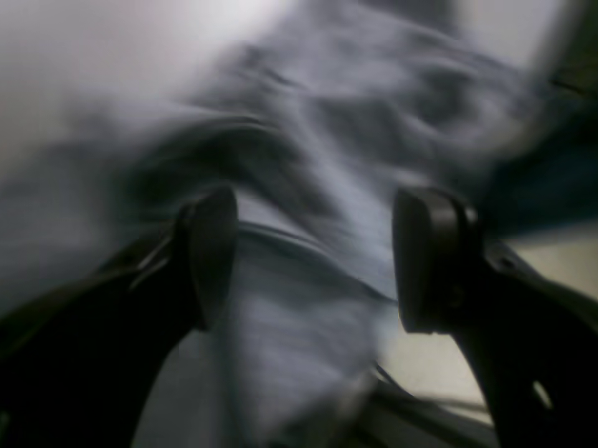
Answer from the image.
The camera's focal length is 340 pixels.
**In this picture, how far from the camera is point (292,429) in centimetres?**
Close to 19.1cm.

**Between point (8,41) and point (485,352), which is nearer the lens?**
Should be point (485,352).

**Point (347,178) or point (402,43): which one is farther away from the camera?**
Point (402,43), it's more distant.

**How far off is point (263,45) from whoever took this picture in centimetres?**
The depth is 24.9cm.

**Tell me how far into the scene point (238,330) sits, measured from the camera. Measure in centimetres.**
19.1cm or so.

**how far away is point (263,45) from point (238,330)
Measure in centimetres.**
The distance is about 19.8cm.

